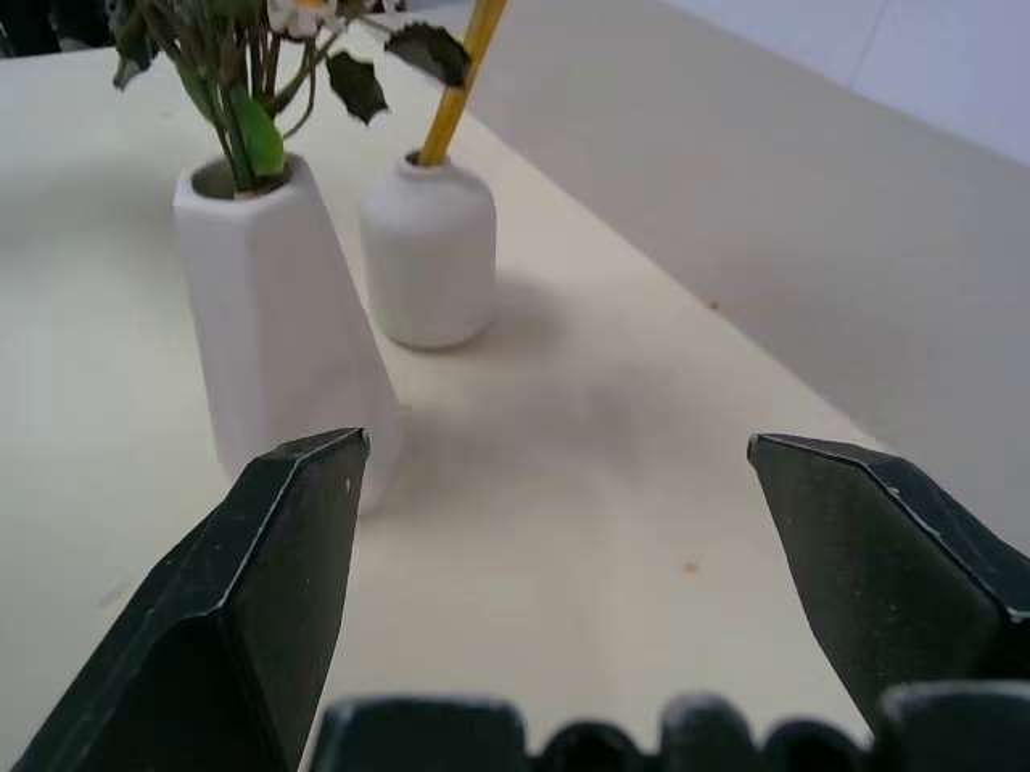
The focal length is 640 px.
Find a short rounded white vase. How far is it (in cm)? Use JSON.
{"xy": [427, 216], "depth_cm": 30.0}
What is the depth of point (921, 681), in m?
0.066
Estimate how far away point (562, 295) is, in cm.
40.1
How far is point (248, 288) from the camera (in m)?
0.198
